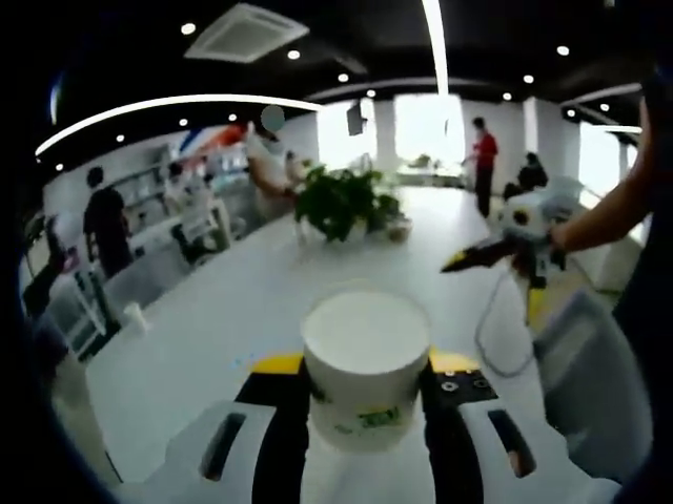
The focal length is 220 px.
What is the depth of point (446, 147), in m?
4.303
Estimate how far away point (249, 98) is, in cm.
289.5
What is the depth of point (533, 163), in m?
2.050
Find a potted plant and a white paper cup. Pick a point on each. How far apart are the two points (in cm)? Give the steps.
Potted plant: pixel (342, 205), depth ≈ 68.6 cm
White paper cup: pixel (365, 370), depth ≈ 7.5 cm
Gap across the image ≈ 21.5 cm
Depth gap = 68.6 − 7.5 = 61.1 cm
Distance = √(gap across the image² + depth gap²) = √(21.5² + 61.1²) = 64.8 cm
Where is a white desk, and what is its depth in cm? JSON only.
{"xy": [242, 305], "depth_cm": 57.0}
